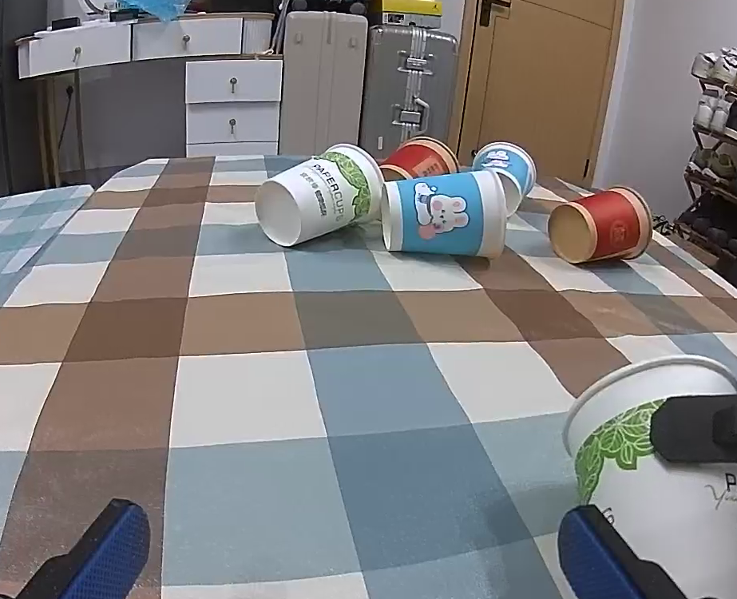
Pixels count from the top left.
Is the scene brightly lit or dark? Fairly bright indoor light
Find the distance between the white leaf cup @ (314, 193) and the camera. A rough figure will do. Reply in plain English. About 14 in.
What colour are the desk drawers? White
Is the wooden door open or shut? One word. Shut
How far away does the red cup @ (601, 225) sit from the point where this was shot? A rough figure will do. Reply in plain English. Maybe 15 in.
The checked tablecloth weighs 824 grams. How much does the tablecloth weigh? The tablecloth weighs 824 grams.
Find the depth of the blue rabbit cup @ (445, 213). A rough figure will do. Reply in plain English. I'd estimate 14 in.
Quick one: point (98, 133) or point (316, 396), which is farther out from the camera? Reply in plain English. Point (98, 133), I'd say.
